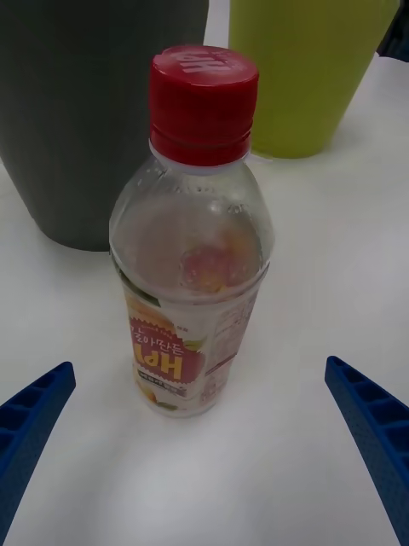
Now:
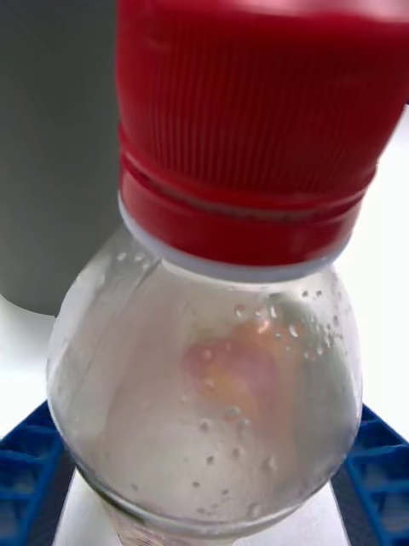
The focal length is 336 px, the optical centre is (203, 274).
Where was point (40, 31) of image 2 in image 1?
[89, 32]
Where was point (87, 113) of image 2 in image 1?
[118, 88]
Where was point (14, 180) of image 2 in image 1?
[64, 137]
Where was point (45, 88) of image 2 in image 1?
[90, 70]
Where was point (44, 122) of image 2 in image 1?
[88, 94]
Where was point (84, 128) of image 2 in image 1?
[116, 99]
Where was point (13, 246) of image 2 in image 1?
[59, 190]
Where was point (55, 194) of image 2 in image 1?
[93, 148]
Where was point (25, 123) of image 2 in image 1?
[75, 95]
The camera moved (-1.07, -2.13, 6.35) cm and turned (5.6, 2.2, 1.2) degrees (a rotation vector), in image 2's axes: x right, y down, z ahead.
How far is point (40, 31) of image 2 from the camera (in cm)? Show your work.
In image 1: (89, 32)
Lens distortion: small
Corrected for the turn = (89, 32) rotated by (-5.6, -2.2, -1.2) degrees = (77, 78)
Disparity in y = 78 - 31 = 47 px
Pixels from centre = 78 - 274 = -196 px
Depth = (focal length · move down - pixels from centre · move ahead) / disparity = (336 · (-2.13) - (-196) · 6.35) / 47 = (-715.68 - (-1244.6)) / 47 = 528.92 / 47 = 11.3 cm
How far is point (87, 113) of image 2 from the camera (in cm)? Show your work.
In image 1: (118, 88)
Lens distortion: small
Corrected for the turn = (118, 88) rotated by (-5.6, -2.2, -1.2) degrees = (105, 129)
Disparity in x = 105 - 87 = 18 px
Pixels from centre = 105 - 203 = -98 px
Depth = (focal length · move right - pixels from centre · move ahead) / disparity = (336 · (-1.07) - (-98) · 6.35) / 18 = (-359.52 - (-622.3)) / 18 = 262.78 / 18 = 14.6 cm
